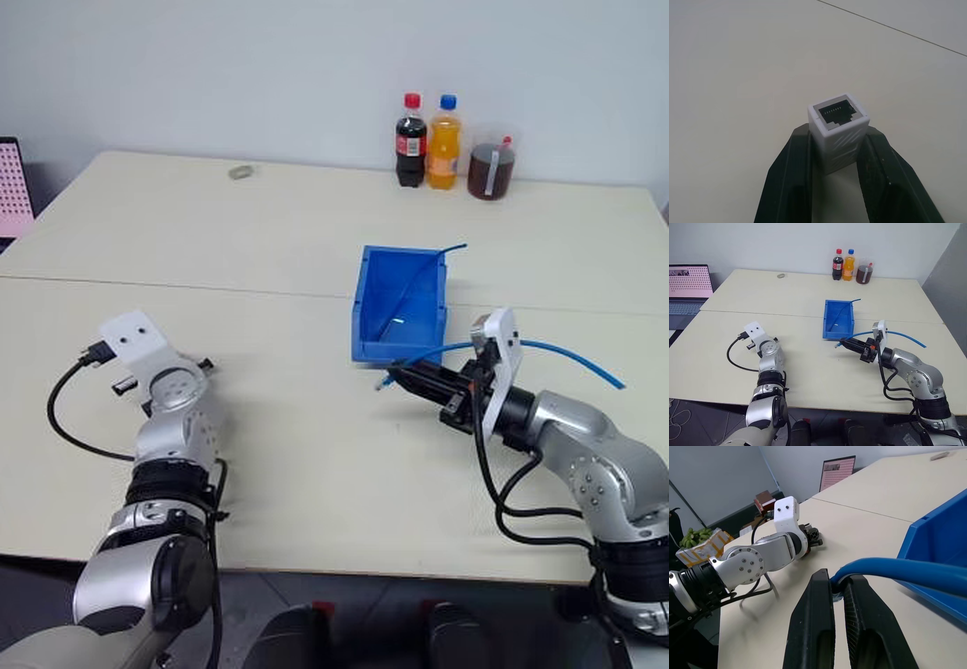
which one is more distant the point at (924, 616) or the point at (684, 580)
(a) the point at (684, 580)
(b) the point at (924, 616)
a
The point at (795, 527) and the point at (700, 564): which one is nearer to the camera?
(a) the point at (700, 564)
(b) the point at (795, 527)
a
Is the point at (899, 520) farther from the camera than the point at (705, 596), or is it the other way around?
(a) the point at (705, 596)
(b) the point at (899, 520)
b
